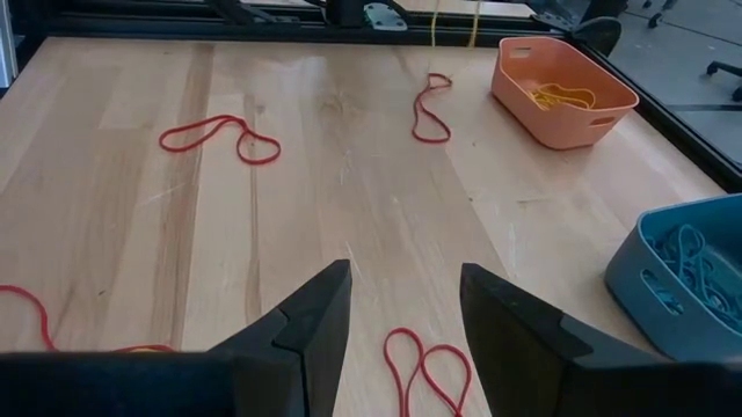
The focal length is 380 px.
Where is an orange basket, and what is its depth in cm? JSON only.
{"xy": [539, 61], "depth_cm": 48.7}
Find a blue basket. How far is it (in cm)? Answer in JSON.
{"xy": [681, 324], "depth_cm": 24.2}
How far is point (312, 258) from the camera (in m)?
0.282
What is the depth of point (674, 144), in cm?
45.6
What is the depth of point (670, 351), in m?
0.257
